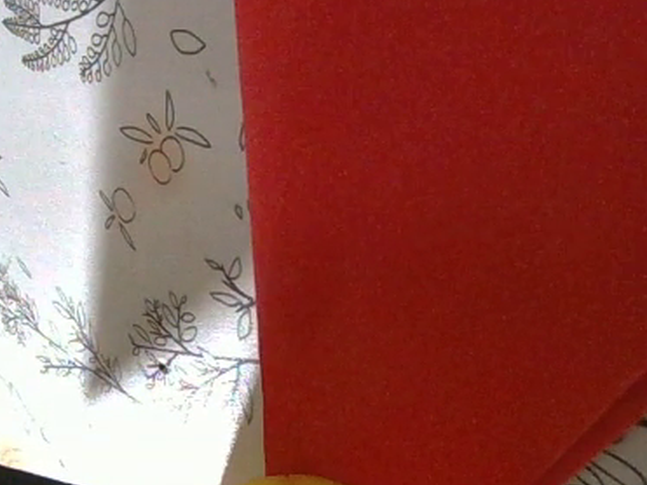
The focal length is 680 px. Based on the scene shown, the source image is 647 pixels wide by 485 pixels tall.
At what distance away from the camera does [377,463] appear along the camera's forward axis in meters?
0.081

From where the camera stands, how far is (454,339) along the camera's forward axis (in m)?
0.070

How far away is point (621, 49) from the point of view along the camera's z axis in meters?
0.054

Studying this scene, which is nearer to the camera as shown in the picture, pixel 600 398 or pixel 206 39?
pixel 600 398

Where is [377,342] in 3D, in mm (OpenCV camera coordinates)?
(6, 11, 76)

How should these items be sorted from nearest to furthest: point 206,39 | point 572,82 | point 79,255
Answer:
point 572,82, point 206,39, point 79,255

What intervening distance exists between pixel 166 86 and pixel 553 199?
0.053m

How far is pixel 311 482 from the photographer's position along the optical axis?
0.086m

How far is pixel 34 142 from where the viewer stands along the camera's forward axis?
0.118 meters

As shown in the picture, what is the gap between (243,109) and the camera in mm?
81

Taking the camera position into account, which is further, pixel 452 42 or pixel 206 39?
pixel 206 39

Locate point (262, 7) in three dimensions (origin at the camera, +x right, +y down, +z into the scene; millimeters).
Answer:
(-7, -26, 75)

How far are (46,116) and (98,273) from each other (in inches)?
1.11

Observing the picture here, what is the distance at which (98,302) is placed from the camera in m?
0.118

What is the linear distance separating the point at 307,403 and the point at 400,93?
0.133 ft

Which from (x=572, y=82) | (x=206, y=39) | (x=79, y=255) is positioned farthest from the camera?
(x=79, y=255)

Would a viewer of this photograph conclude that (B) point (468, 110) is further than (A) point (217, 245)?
No

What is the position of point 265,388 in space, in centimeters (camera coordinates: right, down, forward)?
(-0.8, 1.9, 9.0)

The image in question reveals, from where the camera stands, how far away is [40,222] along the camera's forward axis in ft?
0.408

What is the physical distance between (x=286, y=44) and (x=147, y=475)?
8.6 centimetres

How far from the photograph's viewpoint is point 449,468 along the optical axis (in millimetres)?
74

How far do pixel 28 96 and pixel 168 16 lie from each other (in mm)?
43
